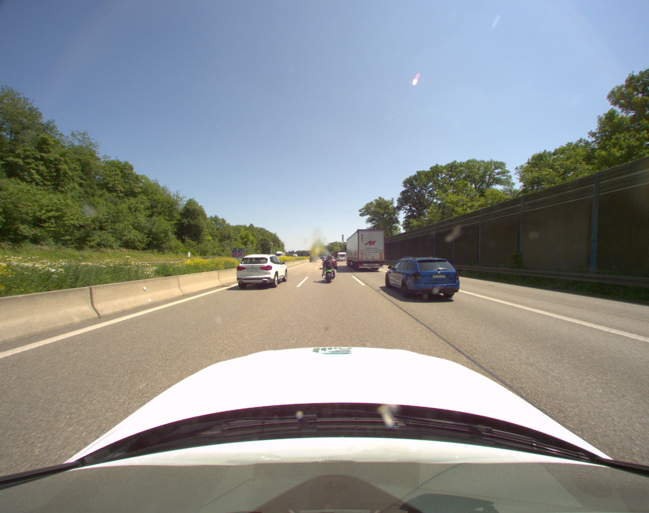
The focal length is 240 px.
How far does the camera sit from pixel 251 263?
12621mm

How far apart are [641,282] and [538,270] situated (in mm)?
5228

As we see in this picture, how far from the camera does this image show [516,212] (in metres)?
15.2

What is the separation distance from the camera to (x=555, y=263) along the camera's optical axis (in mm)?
12415

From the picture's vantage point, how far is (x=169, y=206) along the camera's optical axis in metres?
56.9

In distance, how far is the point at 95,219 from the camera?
32246 millimetres

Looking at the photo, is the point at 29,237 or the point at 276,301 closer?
the point at 276,301

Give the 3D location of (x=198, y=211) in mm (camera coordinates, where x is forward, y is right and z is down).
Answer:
(62118, -33502, -11019)

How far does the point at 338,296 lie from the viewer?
9.44 m

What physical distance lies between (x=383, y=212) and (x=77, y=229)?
213ft

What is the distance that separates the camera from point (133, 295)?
7473 mm

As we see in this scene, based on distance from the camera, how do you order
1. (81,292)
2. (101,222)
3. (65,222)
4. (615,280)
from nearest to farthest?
(81,292) < (615,280) < (65,222) < (101,222)

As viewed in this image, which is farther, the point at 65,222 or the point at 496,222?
the point at 65,222

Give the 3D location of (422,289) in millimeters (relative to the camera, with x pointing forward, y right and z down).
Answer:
(7706, 2953, 1089)

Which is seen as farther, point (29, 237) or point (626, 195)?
point (29, 237)

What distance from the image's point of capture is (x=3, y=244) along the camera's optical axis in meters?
23.4

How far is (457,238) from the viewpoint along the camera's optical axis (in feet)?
72.4

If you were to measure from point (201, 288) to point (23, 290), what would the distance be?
242 inches

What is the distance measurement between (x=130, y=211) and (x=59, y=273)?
49419 millimetres

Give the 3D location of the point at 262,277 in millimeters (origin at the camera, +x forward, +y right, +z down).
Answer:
(10774, -2941, 982)

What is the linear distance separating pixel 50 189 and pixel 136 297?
40251mm

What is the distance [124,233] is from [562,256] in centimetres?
5342

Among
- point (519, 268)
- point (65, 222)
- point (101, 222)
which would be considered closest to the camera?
point (519, 268)
